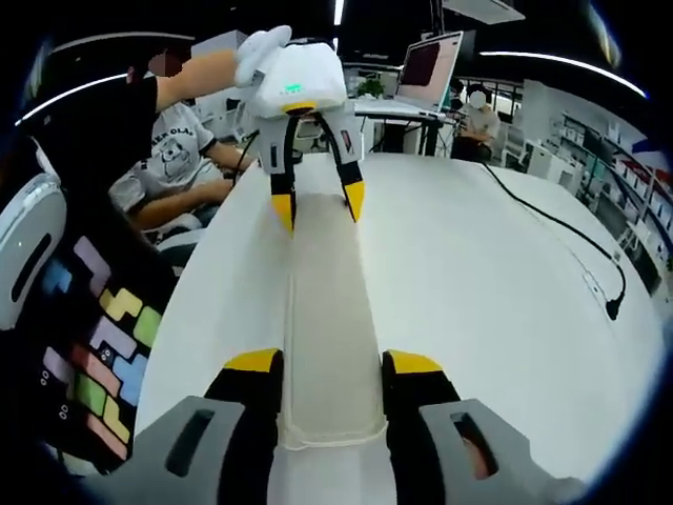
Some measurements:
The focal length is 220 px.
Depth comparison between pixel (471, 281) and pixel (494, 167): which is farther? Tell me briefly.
Pixel (494, 167), it's more distant.
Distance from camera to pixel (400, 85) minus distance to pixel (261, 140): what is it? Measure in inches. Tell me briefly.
It's 15.8 inches farther away.
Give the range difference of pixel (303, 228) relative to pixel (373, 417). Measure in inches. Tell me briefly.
4.4 inches behind.
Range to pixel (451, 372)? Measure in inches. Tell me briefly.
About 5.1 inches from the camera.
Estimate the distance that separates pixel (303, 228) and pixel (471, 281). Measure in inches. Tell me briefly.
6.9 inches or so.
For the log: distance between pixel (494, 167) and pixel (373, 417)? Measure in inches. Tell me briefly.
approx 28.3 inches
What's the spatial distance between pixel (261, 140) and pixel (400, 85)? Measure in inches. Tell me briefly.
roughly 27.3 inches
